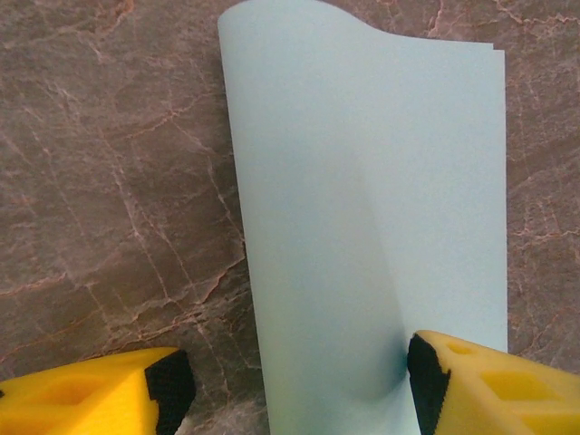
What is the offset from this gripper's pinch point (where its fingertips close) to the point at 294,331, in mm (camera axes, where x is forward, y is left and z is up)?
(-1, -1, 5)

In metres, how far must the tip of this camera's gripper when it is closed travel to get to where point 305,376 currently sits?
0.008

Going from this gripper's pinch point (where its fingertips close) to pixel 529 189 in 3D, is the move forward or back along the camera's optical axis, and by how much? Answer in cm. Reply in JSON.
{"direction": "forward", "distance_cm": 2.3}

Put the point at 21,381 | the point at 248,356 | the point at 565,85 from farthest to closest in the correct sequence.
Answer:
the point at 565,85
the point at 248,356
the point at 21,381

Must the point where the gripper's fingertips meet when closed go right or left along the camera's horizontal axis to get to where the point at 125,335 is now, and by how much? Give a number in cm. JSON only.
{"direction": "left", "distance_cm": 4.0}

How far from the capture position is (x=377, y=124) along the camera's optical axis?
0.097 metres

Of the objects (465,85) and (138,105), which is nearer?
(138,105)

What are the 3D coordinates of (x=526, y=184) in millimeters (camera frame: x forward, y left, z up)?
(116, -79, 11)

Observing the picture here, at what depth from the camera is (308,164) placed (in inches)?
3.56

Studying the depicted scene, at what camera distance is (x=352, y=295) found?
0.096 meters

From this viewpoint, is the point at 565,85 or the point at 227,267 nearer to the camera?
the point at 227,267

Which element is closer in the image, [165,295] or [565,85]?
[165,295]

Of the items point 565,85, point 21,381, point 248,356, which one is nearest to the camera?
point 21,381

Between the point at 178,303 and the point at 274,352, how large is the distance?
0.092 ft

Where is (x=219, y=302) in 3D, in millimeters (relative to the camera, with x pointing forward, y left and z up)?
(92, 17, -22)

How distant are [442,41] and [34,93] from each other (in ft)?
0.346

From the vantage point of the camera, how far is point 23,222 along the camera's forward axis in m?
0.078

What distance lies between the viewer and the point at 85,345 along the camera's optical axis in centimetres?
8.4

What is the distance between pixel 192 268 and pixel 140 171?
0.027 meters

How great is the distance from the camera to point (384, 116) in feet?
0.321

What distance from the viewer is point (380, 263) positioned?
0.100 m

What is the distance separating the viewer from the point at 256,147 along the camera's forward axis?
0.088 m

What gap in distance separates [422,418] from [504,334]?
0.182ft

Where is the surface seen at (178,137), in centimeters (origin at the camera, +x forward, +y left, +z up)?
(8.6, 2.6, 1.9)

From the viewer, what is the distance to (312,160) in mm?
91

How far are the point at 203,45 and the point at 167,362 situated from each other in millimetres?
77

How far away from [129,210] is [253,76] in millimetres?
44
